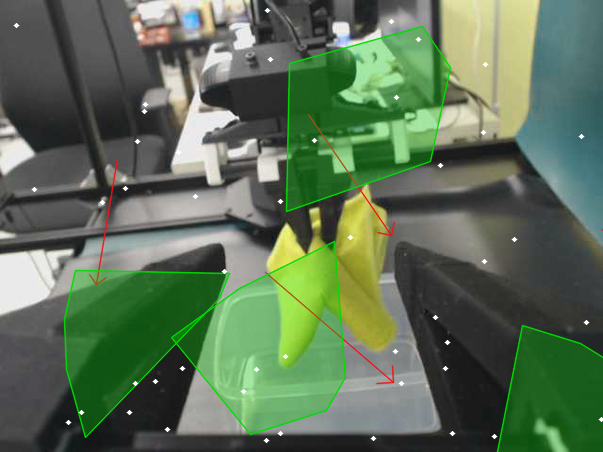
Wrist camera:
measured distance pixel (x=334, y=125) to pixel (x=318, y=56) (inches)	2.0
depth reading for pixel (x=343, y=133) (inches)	17.4
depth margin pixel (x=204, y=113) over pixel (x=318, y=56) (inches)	40.4
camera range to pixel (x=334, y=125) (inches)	16.5
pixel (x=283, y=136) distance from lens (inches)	16.7
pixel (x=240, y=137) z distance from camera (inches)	17.1
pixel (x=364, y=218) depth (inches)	17.0
